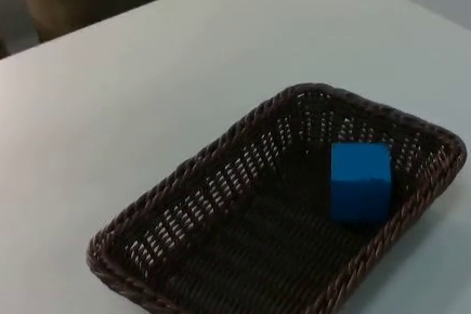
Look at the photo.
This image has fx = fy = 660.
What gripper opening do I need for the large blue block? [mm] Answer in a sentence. The physical width of the large blue block comes out to 50 millimetres.
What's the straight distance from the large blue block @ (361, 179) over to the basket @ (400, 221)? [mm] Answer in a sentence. The 3D distance between the large blue block and the basket comes to 58 millimetres.
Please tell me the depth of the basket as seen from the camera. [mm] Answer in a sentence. In camera coordinates, the basket has a depth of 502 millimetres.
